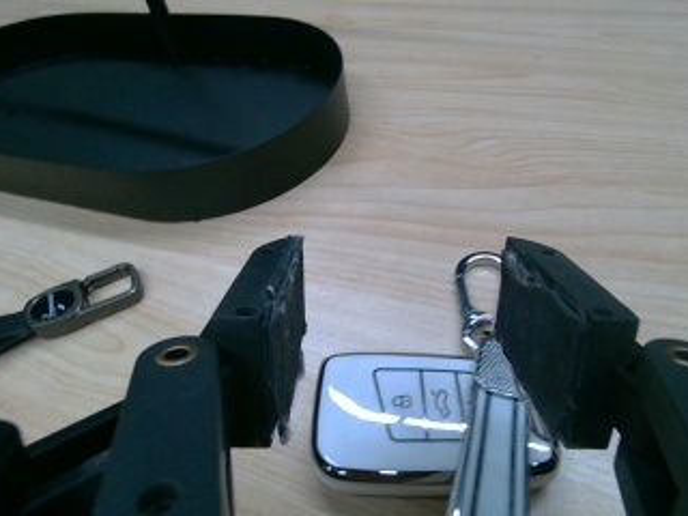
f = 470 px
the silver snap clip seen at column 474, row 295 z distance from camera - 0.170 m
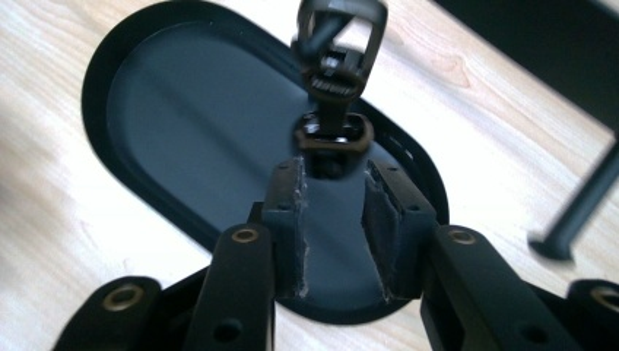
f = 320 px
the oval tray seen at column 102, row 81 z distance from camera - 0.250 m
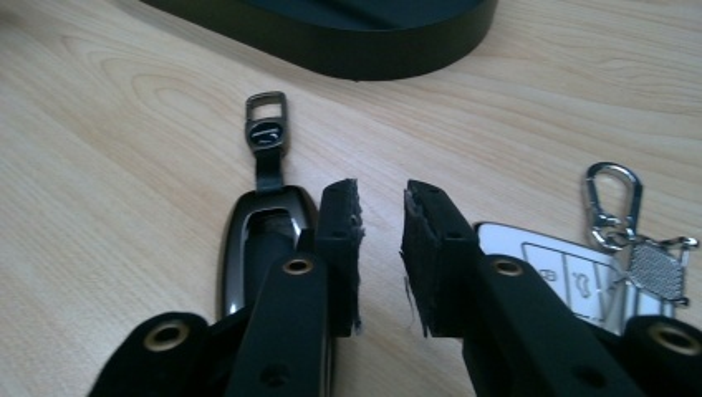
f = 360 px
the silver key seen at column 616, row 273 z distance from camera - 0.118 m
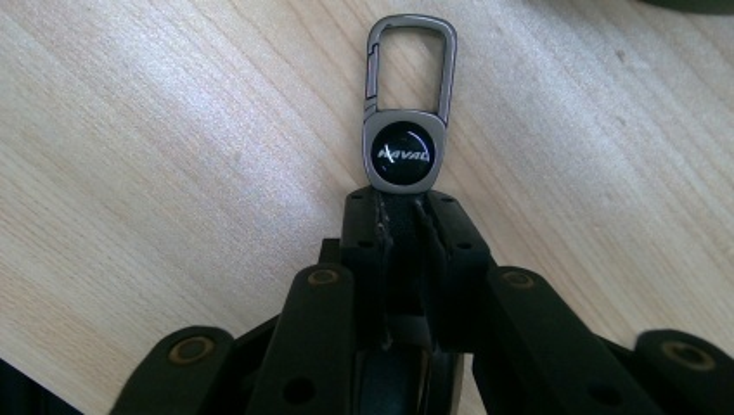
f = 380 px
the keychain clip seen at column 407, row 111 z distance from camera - 0.078 m
